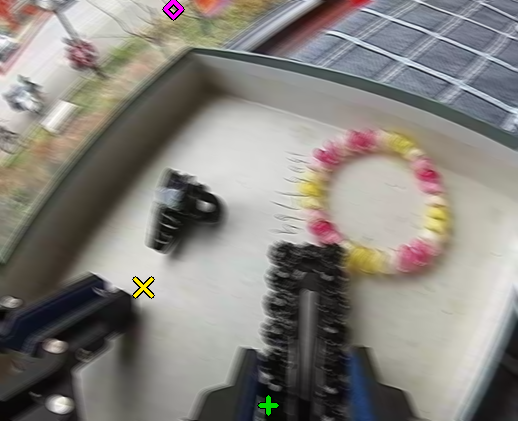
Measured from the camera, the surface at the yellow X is 16.4 centimetres away.
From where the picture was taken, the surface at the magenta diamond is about 80.2 centimetres away.
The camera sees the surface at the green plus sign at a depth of 11.3 centimetres.
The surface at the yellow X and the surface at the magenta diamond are 85.4 centimetres apart.
